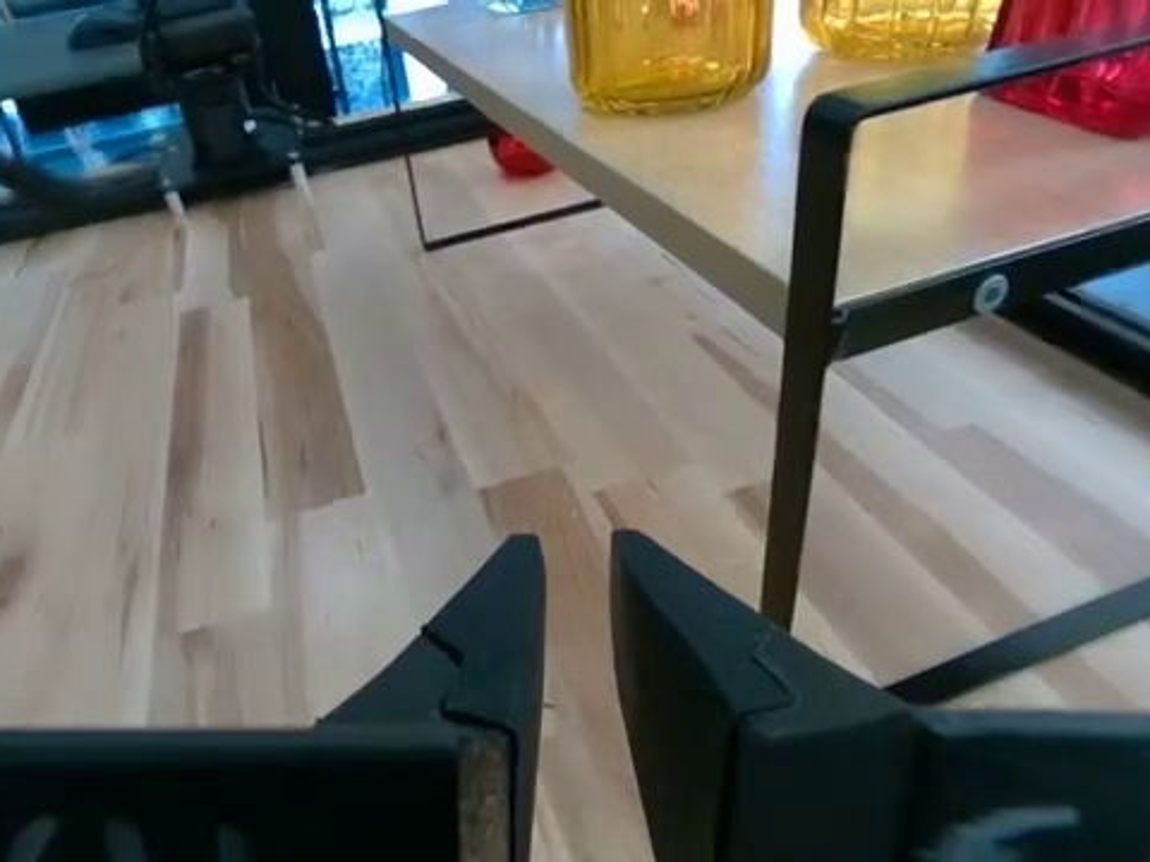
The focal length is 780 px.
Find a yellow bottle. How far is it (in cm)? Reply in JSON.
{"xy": [669, 56], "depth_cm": 22.2}
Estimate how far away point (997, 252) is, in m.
0.140
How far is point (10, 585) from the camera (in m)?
0.317
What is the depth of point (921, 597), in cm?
25.8
